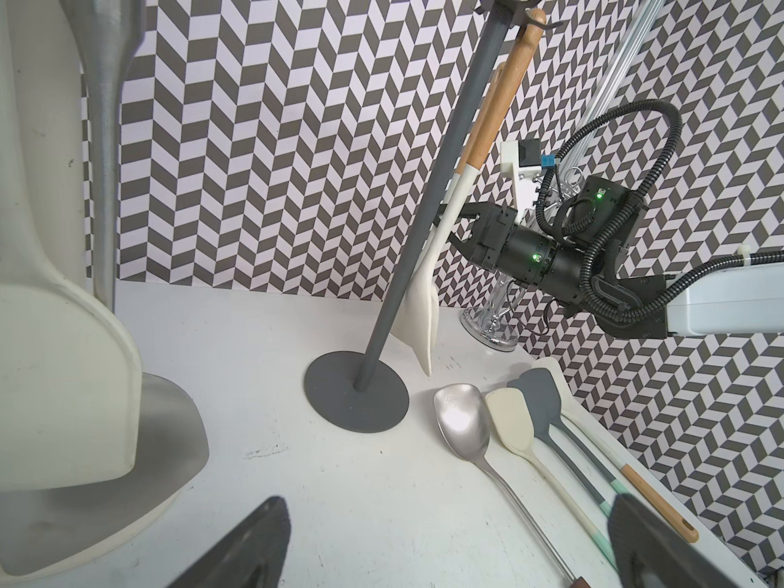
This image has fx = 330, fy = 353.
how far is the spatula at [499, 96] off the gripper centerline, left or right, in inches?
2.5 inches to the right
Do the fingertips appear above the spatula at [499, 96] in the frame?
no
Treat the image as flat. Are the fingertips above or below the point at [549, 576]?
above
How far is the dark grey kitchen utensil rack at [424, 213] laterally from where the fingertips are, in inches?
0.4 inches to the left
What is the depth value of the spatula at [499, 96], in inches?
about 12.5 inches
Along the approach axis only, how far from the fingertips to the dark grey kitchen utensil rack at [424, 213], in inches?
about 11.3 inches
